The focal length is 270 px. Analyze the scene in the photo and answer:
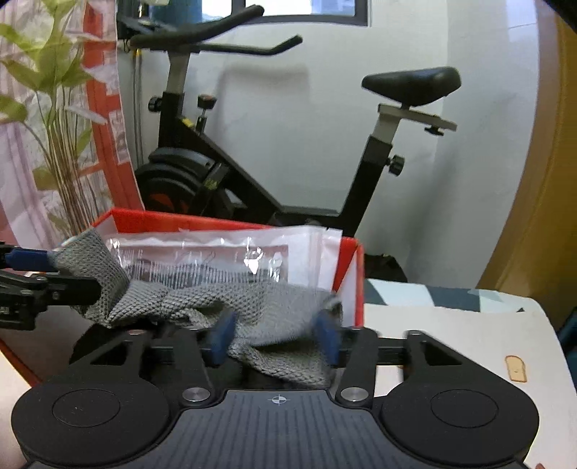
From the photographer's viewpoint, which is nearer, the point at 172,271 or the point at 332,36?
the point at 172,271

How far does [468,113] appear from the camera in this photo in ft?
1.65

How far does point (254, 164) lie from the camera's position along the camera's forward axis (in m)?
0.99

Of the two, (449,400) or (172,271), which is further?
(172,271)

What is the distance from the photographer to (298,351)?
18.4cm

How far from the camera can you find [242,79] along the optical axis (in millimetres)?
813

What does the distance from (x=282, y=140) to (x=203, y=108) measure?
1.163 feet

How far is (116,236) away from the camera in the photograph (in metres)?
0.29

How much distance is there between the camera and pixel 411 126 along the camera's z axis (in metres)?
0.77

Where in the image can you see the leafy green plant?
[54,108]

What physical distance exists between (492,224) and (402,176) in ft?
1.70

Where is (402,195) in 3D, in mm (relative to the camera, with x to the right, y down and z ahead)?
(466, -208, 913)

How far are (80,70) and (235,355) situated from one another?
65.8cm

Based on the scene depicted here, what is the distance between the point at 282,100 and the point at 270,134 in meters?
0.13

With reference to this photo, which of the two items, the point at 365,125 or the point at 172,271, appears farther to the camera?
the point at 365,125

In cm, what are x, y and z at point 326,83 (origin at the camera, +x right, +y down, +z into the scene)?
(16.4, -55.7, 75.9)

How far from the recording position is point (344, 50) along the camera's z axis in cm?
67.6

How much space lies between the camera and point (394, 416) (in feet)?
0.16
